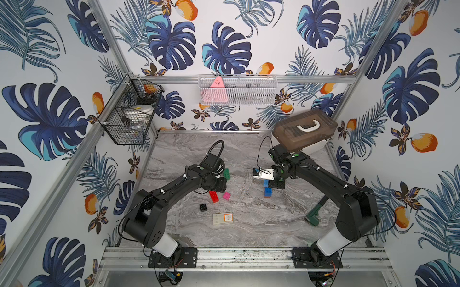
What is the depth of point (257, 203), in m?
0.92
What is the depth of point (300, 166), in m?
0.59
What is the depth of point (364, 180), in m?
0.91
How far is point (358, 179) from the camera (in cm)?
95.7
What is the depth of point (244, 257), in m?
0.77
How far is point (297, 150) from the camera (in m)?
0.97
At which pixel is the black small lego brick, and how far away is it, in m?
(203, 207), 0.885 m
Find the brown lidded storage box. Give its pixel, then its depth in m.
(295, 132), 0.944 m
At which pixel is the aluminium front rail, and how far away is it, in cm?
(262, 260), 76.7 cm
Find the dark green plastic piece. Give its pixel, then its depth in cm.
(312, 217), 85.7 cm
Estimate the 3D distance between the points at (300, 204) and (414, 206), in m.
0.41
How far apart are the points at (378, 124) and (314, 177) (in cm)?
54.0
